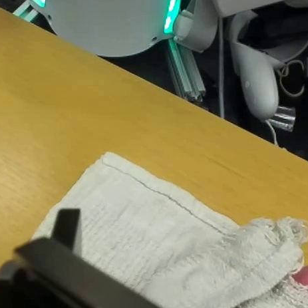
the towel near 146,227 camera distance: 36.0 centimetres
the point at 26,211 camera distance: 34.9 centimetres
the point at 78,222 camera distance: 14.1 centimetres
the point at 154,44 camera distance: 59.0 centimetres
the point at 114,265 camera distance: 33.7 centimetres
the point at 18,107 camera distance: 40.3 centimetres
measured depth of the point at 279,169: 42.0 centimetres
